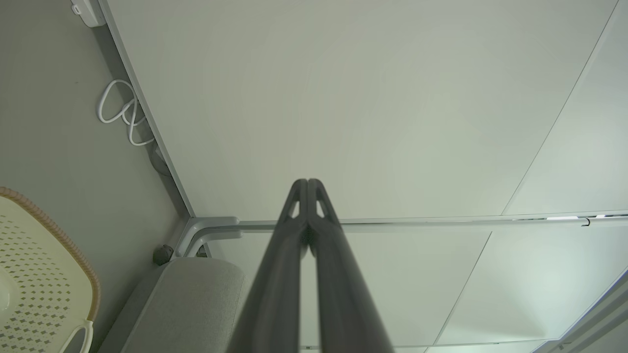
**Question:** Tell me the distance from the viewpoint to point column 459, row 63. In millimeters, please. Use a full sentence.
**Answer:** Point column 459, row 63 sits 594 millimeters from the camera.

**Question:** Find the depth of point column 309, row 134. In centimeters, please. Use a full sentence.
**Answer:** The camera is separated from point column 309, row 134 by 71.1 centimeters.

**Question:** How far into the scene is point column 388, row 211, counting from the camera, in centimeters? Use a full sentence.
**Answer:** Measured from the camera, point column 388, row 211 is 88.7 centimeters away.

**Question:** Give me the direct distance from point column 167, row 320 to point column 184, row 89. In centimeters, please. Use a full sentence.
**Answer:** The distance of point column 167, row 320 from point column 184, row 89 is about 57.1 centimeters.

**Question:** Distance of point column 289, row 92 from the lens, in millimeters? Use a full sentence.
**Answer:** The distance from the camera to point column 289, row 92 is 641 millimeters.

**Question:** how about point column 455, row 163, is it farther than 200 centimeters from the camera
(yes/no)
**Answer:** no

